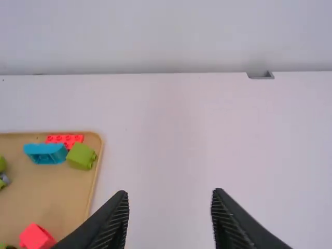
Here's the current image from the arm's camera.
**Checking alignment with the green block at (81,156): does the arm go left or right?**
I'm going with left.

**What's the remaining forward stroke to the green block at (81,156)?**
The green block at (81,156): 194 millimetres.

